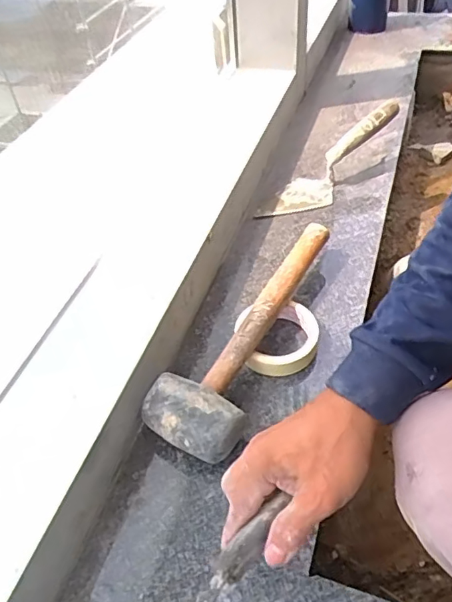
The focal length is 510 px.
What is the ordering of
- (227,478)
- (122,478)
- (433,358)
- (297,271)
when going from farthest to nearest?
(297,271) → (122,478) → (227,478) → (433,358)

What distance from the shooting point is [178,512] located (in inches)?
19.09

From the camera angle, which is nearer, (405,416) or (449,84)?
(405,416)

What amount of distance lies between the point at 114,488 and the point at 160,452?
5.6cm

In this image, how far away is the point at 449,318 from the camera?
1.146 feet

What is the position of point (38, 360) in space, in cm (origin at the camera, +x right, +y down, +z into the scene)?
(-19.3, 6.2, 52.9)

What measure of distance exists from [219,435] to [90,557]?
0.158 m

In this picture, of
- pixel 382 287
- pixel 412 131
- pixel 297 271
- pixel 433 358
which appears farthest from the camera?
pixel 412 131

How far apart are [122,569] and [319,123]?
2.619ft

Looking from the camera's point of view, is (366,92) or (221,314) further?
(366,92)

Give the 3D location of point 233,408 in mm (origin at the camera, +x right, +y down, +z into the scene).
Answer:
(8, 104, 497)

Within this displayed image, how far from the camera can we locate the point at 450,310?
0.349 m

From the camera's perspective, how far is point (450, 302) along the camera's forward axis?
0.349 metres

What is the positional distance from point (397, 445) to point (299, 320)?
280 mm

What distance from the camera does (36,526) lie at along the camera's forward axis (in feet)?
1.374

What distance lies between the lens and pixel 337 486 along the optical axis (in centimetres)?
33.9

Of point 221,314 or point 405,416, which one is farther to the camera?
point 221,314

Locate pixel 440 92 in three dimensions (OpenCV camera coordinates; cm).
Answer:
(51.7, -50.4, 123.5)

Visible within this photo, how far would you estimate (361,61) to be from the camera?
111.6 centimetres

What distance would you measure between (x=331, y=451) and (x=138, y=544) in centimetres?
23.0

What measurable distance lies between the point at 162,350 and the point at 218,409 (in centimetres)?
10.7

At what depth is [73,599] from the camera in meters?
0.444

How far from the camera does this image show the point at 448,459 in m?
0.319
